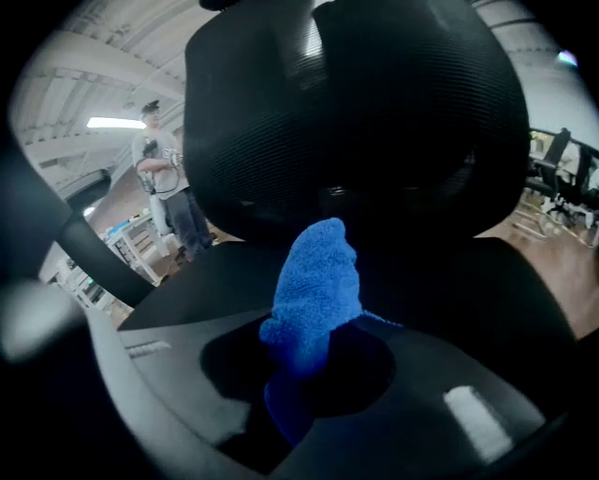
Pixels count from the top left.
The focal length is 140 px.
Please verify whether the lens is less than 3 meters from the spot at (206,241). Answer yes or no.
yes
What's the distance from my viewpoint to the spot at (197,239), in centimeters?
114 centimeters
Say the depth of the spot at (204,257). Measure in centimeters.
23 centimeters
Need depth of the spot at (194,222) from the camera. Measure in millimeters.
1080 millimeters
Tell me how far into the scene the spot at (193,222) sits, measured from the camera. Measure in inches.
42 inches
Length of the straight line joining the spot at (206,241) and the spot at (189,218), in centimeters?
31 centimeters
